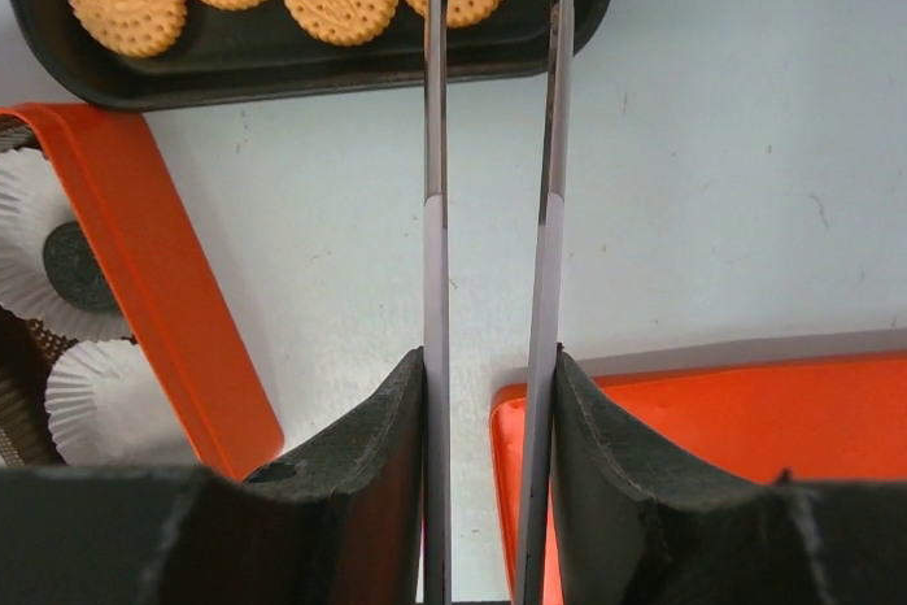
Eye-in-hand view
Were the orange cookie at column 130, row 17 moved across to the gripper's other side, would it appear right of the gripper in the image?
yes
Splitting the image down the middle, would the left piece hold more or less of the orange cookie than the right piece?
more
